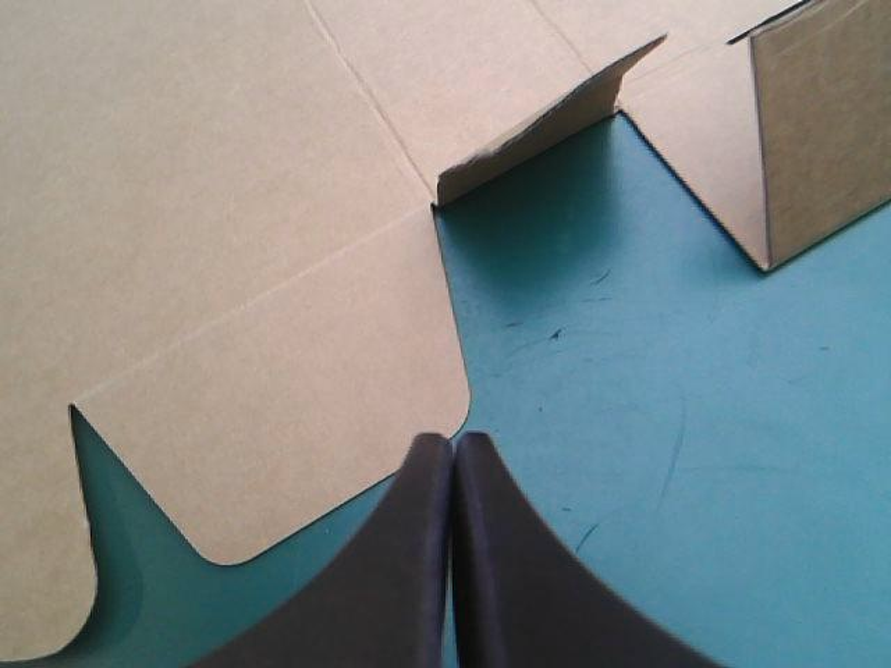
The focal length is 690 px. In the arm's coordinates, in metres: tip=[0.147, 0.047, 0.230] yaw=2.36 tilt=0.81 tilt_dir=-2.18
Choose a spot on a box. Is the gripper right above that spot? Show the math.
Box: pixel (237, 210)
Going straight down, the gripper lands at: (514, 554)
Offset right in the picture ≈ -0.129 m
Offset up in the picture ≈ 0.155 m
Picture right, in the arm's axes = (cos(yaw), sin(yaw)) = (cos(2.36), sin(2.36)) = (-0.710, 0.704)
Picture up, in the arm's axes = (-sin(yaw), cos(yaw)) = (-0.704, -0.710)
Move = offset right · picture right + offset up · picture up = -0.129 · (-0.710, 0.704) + 0.155 · (-0.704, -0.710) = (-0.018, -0.201) m
New position = tip + move = (0.147, 0.047) + (-0.018, -0.201) = (0.129, -0.154) m
Distance to move = √((-0.018)² + (-0.201)²) = 0.202 m
Lined up (within 0.02 m)? 0.202 ≥ 0.02, so no
